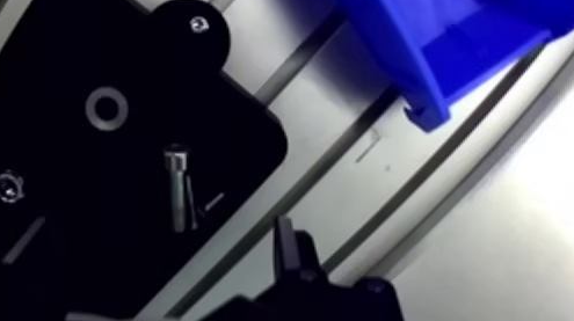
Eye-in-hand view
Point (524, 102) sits 0.248 metres from the camera.
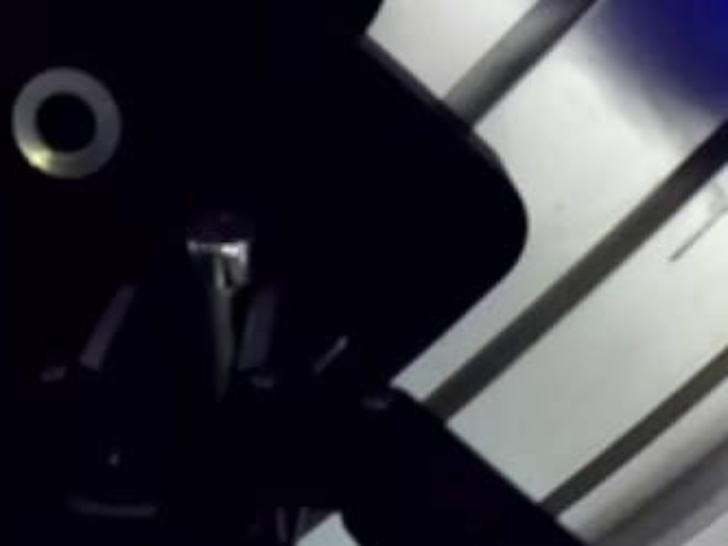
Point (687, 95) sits 0.170 metres from the camera.
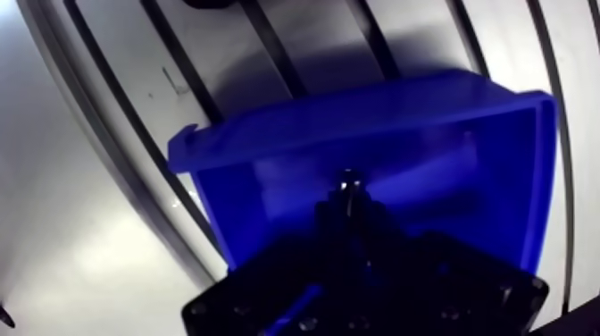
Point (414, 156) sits 0.188 metres from the camera.
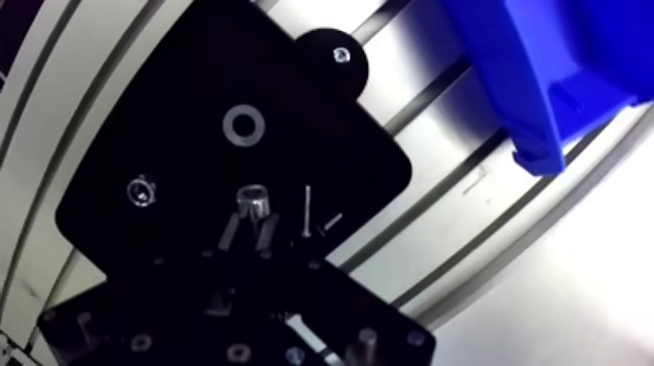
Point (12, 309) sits 0.276 metres from the camera.
